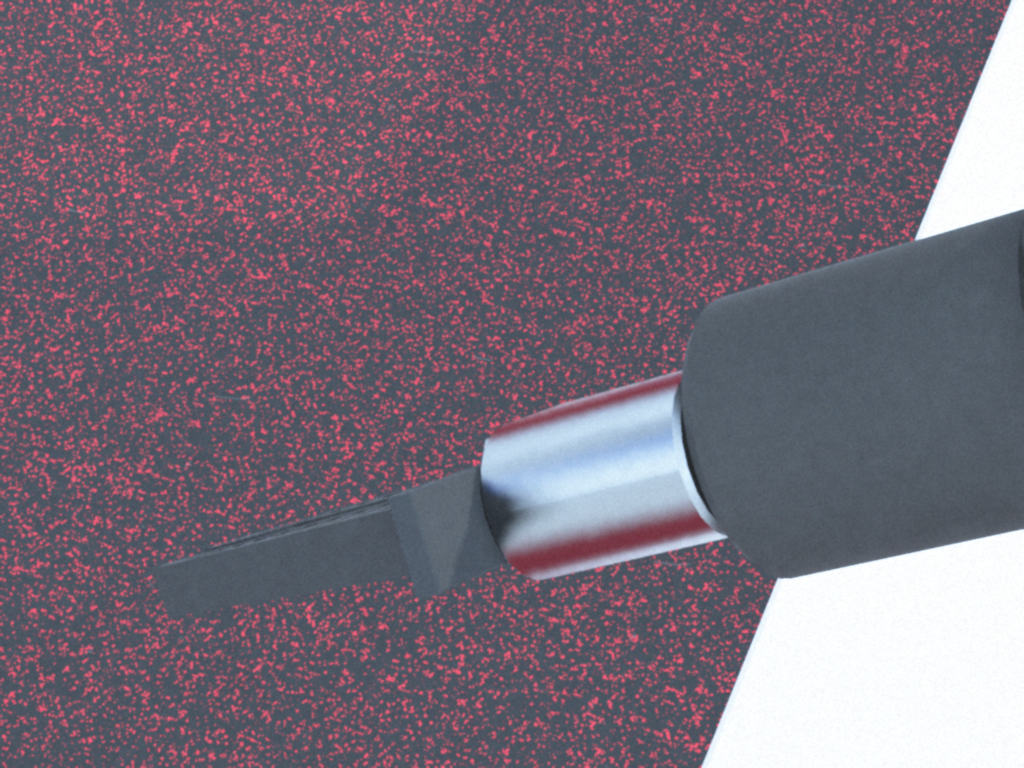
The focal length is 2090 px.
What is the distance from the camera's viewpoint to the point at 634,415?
1.330ft

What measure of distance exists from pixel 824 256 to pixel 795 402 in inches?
43.02

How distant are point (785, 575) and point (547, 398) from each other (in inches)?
39.48

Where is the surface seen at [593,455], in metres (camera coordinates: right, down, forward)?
(0.016, 0.014, 0.407)

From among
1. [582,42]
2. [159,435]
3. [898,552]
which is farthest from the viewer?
[582,42]

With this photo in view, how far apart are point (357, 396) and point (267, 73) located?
0.287 metres

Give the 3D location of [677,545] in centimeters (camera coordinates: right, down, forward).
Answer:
(3.3, 3.2, 41.1)

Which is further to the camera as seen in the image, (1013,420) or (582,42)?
(582,42)

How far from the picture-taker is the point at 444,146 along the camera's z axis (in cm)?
151.7

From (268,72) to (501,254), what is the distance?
23.9cm

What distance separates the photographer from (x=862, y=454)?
37.9 centimetres

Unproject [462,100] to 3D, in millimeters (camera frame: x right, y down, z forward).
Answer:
(-36, -208, 1537)

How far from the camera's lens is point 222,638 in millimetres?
1333

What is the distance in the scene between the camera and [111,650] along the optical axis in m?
1.331

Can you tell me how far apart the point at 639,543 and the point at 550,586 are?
3.081 feet

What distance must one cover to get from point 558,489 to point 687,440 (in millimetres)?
29

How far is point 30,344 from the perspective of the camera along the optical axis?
4.740ft

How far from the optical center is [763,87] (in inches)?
60.40

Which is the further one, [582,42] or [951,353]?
[582,42]

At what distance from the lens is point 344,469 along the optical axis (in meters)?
1.390

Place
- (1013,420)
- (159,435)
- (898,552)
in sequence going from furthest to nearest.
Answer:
(159,435) > (898,552) > (1013,420)

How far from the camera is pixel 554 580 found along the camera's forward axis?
134.6 cm

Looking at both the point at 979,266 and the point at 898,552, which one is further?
the point at 898,552
